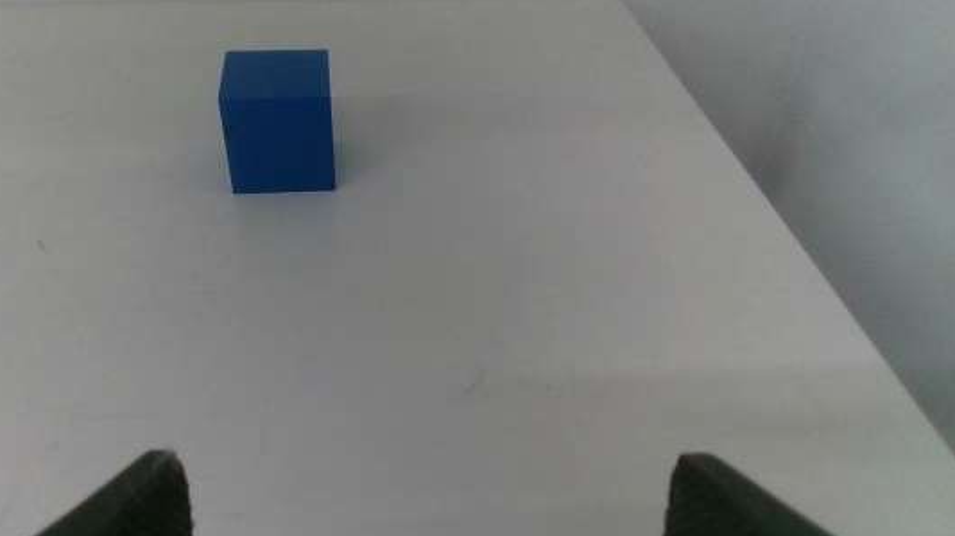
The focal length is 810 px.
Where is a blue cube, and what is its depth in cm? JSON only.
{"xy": [278, 121], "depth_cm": 37.1}
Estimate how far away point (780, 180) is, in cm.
62.0
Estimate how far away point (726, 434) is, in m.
0.275
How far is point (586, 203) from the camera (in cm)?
38.7
